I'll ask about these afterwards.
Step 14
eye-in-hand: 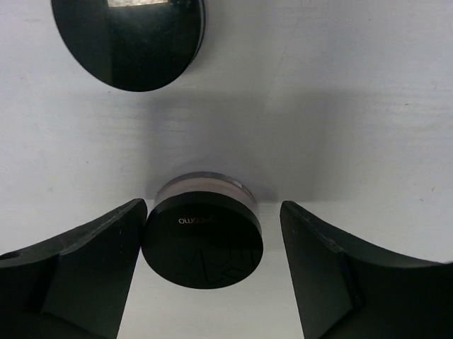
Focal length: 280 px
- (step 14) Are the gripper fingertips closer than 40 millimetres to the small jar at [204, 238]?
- Yes
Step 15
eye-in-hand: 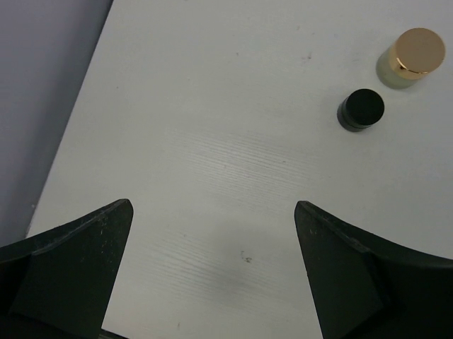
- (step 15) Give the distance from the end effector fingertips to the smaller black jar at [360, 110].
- 253 millimetres
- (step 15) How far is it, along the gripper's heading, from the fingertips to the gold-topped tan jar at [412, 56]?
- 218 millimetres
